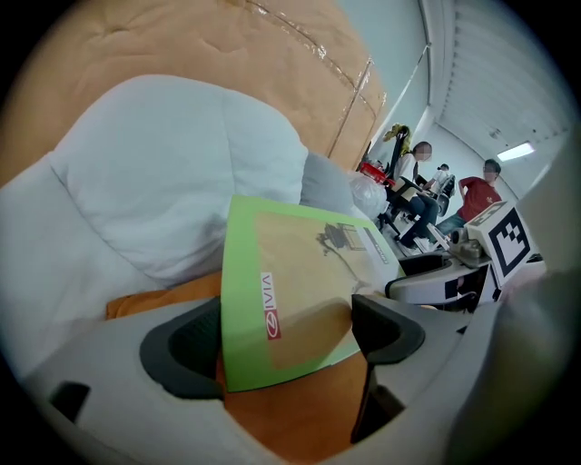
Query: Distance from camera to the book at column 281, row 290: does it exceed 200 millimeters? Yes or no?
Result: No.
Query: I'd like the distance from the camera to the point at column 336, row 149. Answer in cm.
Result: It's about 56.0 centimeters away.
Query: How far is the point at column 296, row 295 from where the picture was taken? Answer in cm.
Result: The point at column 296, row 295 sits about 9.9 centimeters away.
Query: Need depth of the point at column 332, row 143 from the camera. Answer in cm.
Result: Roughly 52.2 centimeters from the viewpoint.
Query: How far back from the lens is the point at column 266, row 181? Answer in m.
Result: 0.240 meters, roughly.
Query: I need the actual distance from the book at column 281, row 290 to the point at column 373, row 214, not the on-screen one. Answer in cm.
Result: ~71.6 centimeters
